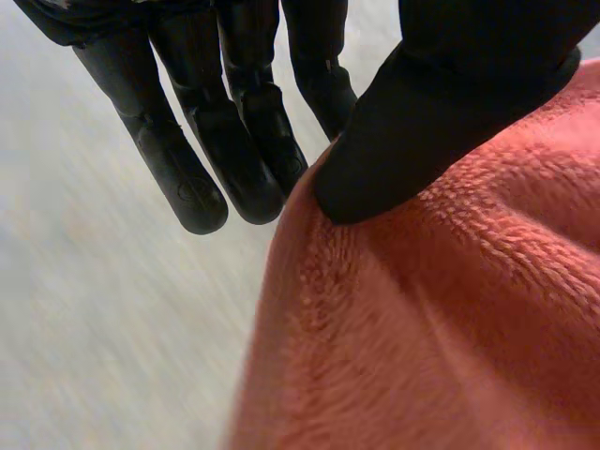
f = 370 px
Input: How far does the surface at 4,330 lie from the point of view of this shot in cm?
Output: 43
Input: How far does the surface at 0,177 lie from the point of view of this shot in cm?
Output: 45
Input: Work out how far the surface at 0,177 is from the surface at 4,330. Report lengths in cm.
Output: 19
